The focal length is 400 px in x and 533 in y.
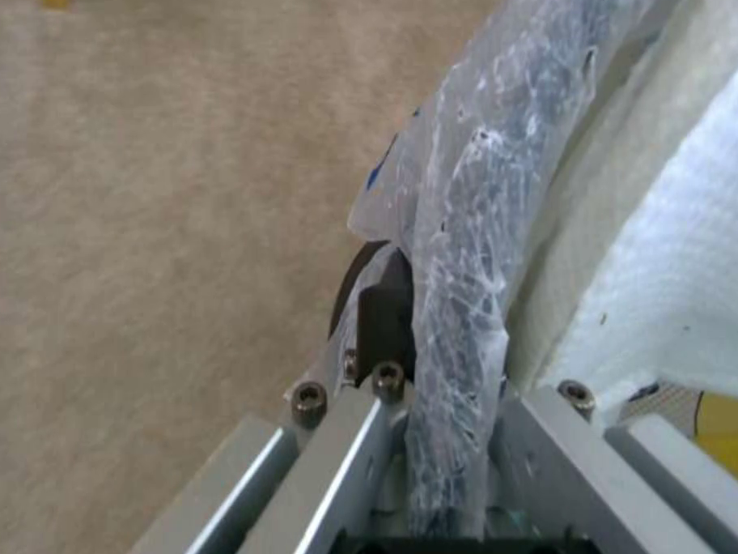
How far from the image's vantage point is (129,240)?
1.351ft

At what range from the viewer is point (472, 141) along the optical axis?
9.3 centimetres

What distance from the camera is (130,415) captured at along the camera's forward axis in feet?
1.18

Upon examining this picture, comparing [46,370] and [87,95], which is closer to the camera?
[46,370]

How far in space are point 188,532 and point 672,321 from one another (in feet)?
0.45

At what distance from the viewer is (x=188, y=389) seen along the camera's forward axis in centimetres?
38.2

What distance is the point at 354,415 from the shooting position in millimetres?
86

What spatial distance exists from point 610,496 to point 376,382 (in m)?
0.05

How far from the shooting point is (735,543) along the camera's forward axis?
0.06m

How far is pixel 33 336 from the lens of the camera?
36.0 cm

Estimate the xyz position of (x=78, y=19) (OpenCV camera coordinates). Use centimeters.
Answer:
(-35.0, -23.3, 47.9)

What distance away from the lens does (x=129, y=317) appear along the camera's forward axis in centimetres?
38.8

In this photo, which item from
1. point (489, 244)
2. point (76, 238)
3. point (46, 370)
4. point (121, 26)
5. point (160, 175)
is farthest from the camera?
point (121, 26)

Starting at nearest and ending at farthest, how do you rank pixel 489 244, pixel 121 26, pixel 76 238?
pixel 489 244, pixel 76 238, pixel 121 26

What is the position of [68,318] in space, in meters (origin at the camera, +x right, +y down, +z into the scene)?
(-0.283, 0.030, 0.373)

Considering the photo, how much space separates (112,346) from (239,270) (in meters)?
0.13

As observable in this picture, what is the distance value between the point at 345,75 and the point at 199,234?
0.882 ft

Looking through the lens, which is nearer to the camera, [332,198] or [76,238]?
[76,238]

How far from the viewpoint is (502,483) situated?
9.8 cm

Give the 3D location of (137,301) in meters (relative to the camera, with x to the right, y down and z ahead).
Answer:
(-0.230, 0.019, 0.395)

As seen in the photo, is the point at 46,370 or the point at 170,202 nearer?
the point at 46,370

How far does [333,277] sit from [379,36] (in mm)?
319

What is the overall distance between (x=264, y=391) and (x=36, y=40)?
406 millimetres
